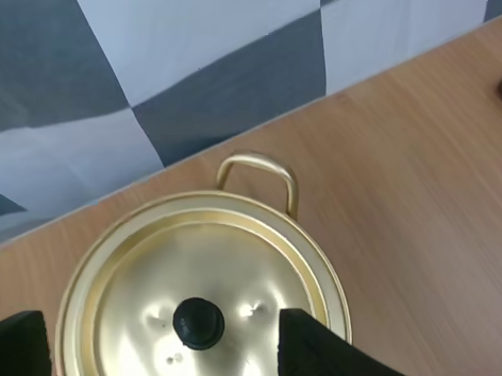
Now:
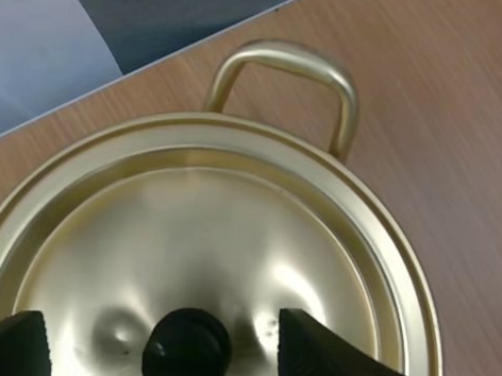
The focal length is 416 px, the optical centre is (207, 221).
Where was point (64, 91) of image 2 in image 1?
[124, 178]
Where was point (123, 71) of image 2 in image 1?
[165, 165]
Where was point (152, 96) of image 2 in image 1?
[183, 181]
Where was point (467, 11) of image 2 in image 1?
[394, 123]
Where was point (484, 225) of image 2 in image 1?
[412, 265]
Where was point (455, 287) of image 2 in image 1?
[393, 308]
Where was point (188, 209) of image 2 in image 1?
[202, 247]
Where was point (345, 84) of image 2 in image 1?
[287, 174]
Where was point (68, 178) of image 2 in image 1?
[133, 228]
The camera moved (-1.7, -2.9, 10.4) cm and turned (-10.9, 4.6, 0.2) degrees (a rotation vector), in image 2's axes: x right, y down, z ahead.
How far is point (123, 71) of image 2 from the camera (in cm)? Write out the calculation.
Same point in image 1: (165, 165)
Lens distortion: small
Corrected for the turn = (165, 165) rotated by (10.9, -4.6, -0.2) degrees = (128, 80)
Shift in y = 80 - 71 = 9 px, too small to triangulate
Estimated depth ≈ 25.2 cm
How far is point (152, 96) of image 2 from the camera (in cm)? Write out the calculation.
Same point in image 1: (183, 181)
Lens distortion: small
Corrected for the turn = (183, 181) rotated by (10.9, -4.6, -0.2) degrees = (147, 98)
Shift in x = 147 - 152 = -5 px, too small to triangulate
Estimated depth ≈ 23.3 cm
